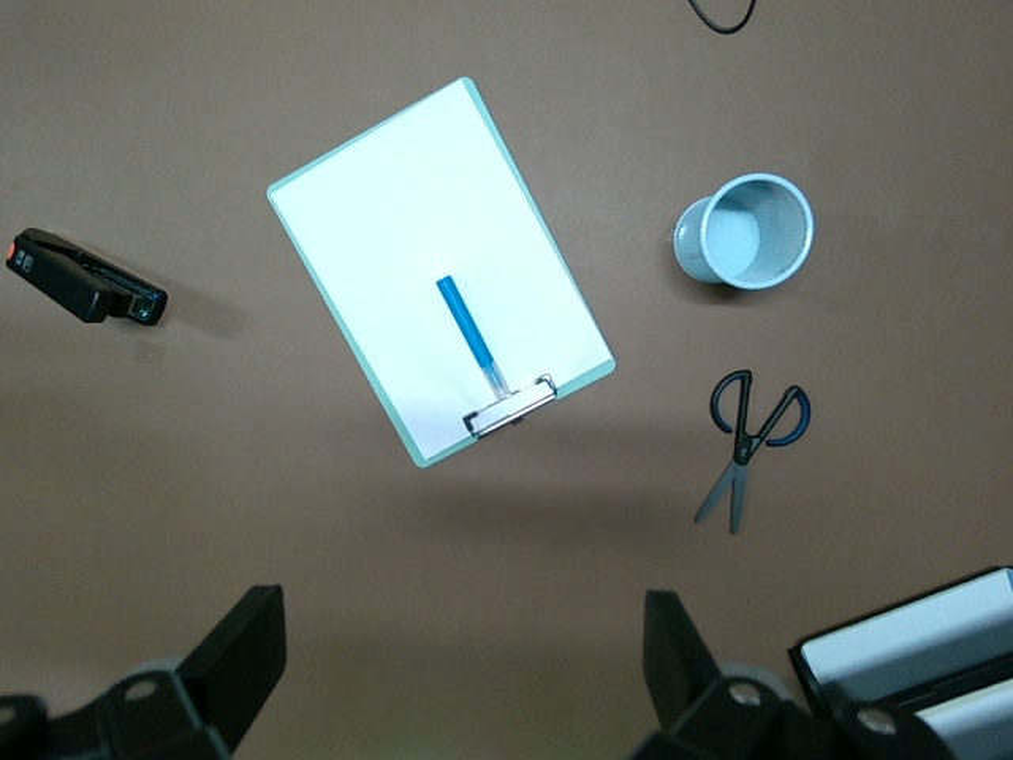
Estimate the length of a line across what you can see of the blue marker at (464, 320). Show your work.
True size ≈ 12.9 cm
Edge pixels: (442, 277), (504, 397)
Apparent size = sqrt((504 - 442)^2 + (397 - 277)^2) = 135 px
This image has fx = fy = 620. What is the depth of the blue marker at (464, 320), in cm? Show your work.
Distance = focal length * true size / apparent size = 620 * 12.9 / 135 = 59.2 cm
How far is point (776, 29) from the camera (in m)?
0.554
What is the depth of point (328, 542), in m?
0.627
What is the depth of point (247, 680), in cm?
12.8
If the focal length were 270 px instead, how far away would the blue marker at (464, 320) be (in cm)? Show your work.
Distance = focal length * true size / apparent size = 270 * 12.9 / 135 = 25.8 cm
